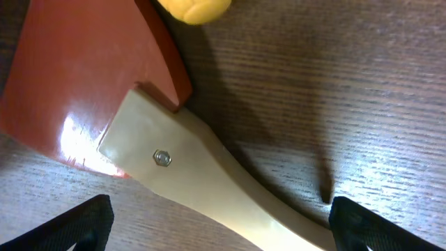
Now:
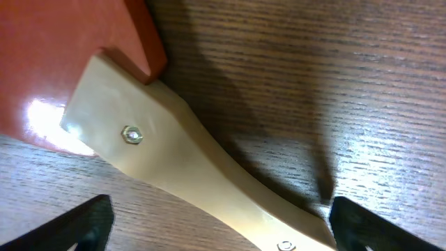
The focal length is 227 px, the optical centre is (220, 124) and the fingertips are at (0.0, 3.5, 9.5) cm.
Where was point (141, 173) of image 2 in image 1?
[169, 193]
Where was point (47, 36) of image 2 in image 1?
[91, 73]
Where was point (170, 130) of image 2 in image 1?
[196, 152]
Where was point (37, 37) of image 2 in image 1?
[82, 75]
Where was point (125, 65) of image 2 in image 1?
[157, 96]
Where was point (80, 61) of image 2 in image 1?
[118, 93]
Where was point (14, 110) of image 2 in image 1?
[59, 135]
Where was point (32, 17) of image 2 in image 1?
[80, 58]
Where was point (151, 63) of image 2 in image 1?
[179, 95]
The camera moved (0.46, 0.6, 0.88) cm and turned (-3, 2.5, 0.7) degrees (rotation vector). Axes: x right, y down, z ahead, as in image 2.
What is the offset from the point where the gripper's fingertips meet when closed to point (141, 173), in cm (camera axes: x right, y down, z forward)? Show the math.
In image 1: (169, 193)
Lens distortion: small
Corrected for the turn = (169, 193) rotated by (3, -2.5, -0.7) degrees = (160, 182)
Disparity in x = 160 - 141 = 19 px
Pixels from centre = 160 - 220 = -60 px
Depth = (focal length * move right - pixels from centre * move ahead) / disparity = (227 * 0.46 - (-60) * 0.88) / 19 = (104.42 - (-52.8)) / 19 = 157.22 / 19 = 8.3 cm
Right of the camera = (x - centre x) * depth / focal length = (141 - 220) * 8.3 / 227 = -2.9 cm
Down from the camera = (y - centre y) * depth / focal length = (173 - 124) * 8.3 / 227 = 1.8 cm
Offset = (right, down, depth) - fingertips = (-2.9, 1.8, 8.3) - (0.0, 3.5, 9.5) = (-2.9, -1.7, -1.2) cm
Is that point where the fingertips would close? no
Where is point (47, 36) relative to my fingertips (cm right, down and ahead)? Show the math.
In image 1: (91, 73)
Lens distortion: small
Corrected for the turn = (91, 73) rotated by (3, -2.5, -0.7) degrees = (75, 61)
Disparity in x = 75 - 47 = 28 px
Pixels from centre = 75 - 220 = -145 px
Depth = (focal length * move right - pixels from centre * move ahead) / disparity = (227 * 0.46 - (-145) * 0.88) / 28 = (104.42 - (-127.6)) / 28 = 232.02 / 28 = 8.3 cm
Right of the camera = (x - centre x) * depth / focal length = (47 - 220) * 8.3 / 227 = -6.3 cm
Down from the camera = (y - centre y) * depth / focal length = (36 - 124) * 8.3 / 227 = -3.2 cm
Offset = (right, down, depth) - fingertips = (-6.3, -3.2, 8.3) - (0.0, 3.5, 9.5) = (-6.3, -6.7, -1.2) cm
Is that point where the fingertips would close? no
